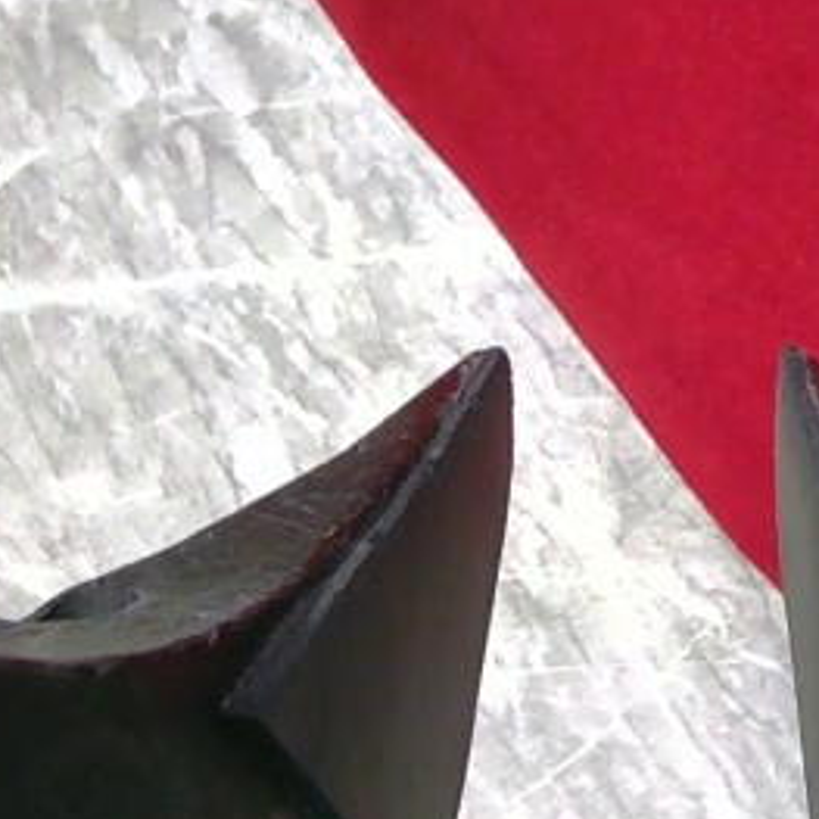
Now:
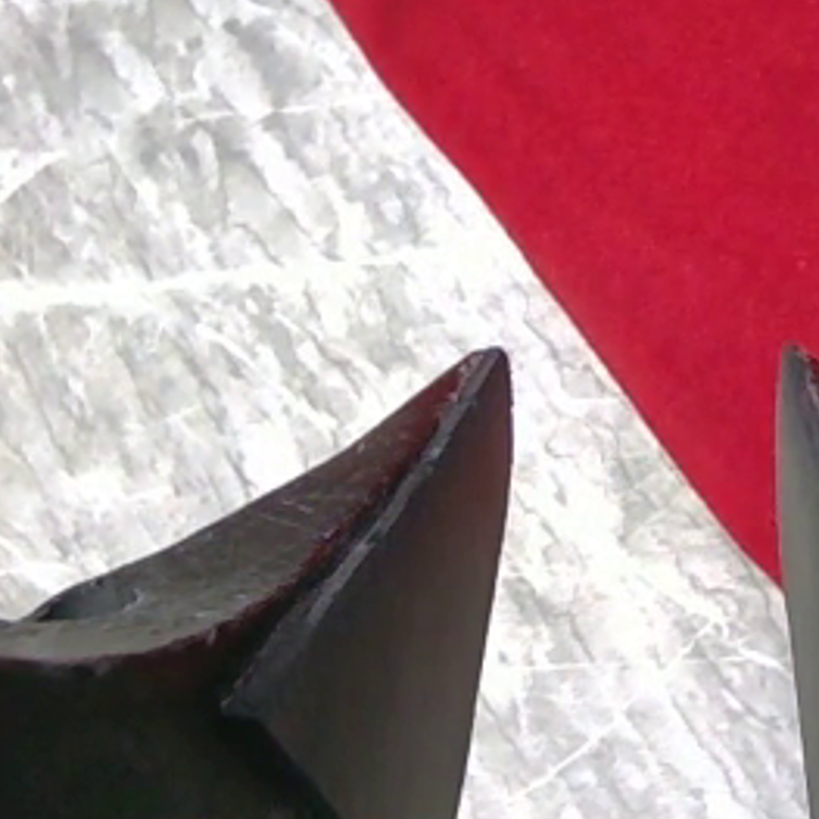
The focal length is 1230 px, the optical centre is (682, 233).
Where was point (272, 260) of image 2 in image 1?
[260, 258]
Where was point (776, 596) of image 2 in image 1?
[775, 597]
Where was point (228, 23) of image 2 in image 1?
[213, 17]
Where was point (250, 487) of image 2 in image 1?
[240, 489]
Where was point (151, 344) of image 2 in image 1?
[138, 344]
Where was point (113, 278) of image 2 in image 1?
[99, 277]
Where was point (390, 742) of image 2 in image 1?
on the gripper
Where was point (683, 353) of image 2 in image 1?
[679, 352]
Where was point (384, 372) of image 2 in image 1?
[375, 371]
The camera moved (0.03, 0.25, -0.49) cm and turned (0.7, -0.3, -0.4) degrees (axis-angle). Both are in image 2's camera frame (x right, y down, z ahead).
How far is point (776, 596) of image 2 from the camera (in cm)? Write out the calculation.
Same point in image 1: (775, 597)
Lens distortion: small
Without the rotation = (775, 597) rotated by (-0.7, 0.3, 0.4) degrees = (779, 614)
Parallax in y = 614 - 596 = 18 px
Pixels from centre = 614 - 233 = 381 px
Depth = (focal length * move down - pixels from centre * move ahead) / parallax = (1230 * 0.25 - 381 * (-0.49)) / 18 = (307.5 - (-186.69)) / 18 = 494.19 / 18 = 27.5 cm
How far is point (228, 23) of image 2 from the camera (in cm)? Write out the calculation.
Same point in image 1: (213, 17)
Lens distortion: small
Without the rotation = (213, 17) rotated by (-0.7, 0.3, 0.4) degrees = (223, 30)
Parallax in y = 30 - 23 = 7 px, too small to triangulate
Estimated depth ≈ 31.1 cm
